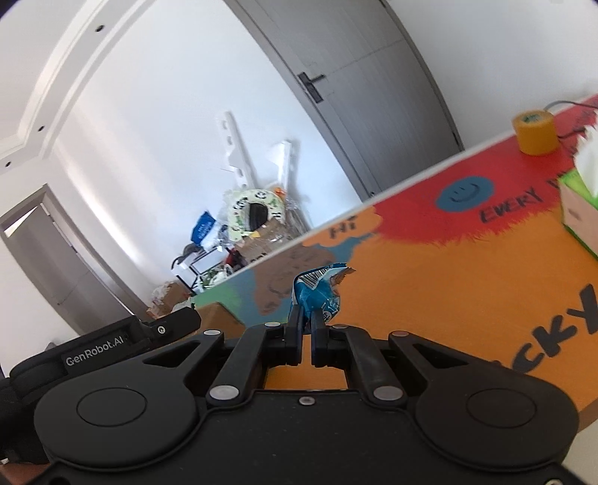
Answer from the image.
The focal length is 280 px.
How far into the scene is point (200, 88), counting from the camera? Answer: 160.6 centimeters
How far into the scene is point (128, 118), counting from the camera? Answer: 171.0 centimeters
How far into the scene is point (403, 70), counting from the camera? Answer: 147.6 centimeters
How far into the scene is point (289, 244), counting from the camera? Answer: 57.4 centimeters
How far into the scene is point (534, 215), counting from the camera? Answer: 24.4 centimeters
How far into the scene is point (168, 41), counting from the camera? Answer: 140.5 centimeters
